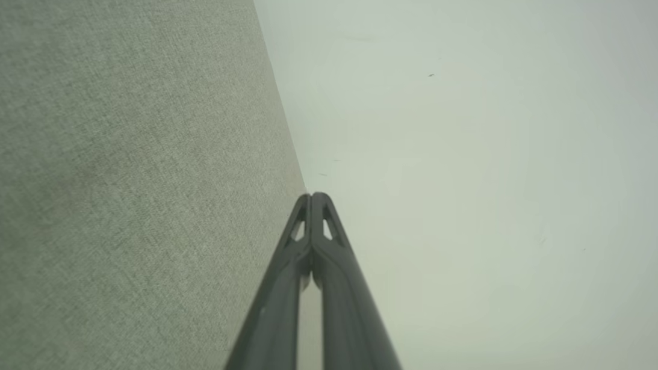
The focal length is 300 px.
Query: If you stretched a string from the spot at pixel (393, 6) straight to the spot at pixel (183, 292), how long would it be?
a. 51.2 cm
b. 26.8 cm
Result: a
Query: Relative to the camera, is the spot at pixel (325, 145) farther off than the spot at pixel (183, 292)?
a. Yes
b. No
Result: a
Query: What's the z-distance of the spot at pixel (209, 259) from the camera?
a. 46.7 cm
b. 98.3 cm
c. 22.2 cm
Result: c
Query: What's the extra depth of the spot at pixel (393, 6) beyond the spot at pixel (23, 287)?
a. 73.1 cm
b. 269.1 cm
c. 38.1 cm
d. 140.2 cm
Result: c
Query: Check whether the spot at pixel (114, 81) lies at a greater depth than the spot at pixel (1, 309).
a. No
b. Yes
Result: b
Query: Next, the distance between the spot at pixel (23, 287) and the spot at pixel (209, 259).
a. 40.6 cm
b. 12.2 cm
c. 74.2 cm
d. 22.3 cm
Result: b
